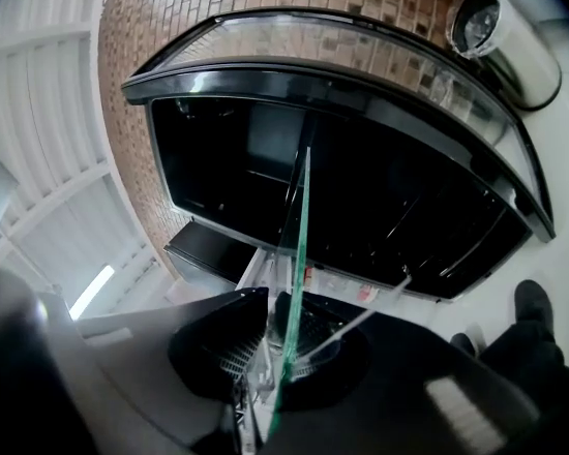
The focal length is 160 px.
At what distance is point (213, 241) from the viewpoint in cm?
75.5

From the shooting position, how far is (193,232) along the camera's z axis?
773 mm

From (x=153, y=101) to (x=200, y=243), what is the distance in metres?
0.65

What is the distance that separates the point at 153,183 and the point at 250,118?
111.2 centimetres

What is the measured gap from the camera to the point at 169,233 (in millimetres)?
1475

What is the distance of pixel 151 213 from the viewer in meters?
1.35

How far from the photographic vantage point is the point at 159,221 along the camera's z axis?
1.39 metres

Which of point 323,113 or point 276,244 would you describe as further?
point 276,244

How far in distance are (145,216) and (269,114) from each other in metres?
1.92

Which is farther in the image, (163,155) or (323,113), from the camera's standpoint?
(163,155)

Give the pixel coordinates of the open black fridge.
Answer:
(357,192)

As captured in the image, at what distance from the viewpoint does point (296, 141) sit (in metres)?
0.49

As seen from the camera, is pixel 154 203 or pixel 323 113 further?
pixel 154 203

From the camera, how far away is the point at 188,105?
24.9cm

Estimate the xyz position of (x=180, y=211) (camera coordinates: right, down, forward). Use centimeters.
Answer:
(-32.8, -4.7, 43.1)

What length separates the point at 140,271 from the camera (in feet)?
6.76

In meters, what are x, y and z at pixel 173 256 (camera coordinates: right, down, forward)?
(-0.575, 0.163, 0.699)

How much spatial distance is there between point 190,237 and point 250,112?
2.184ft
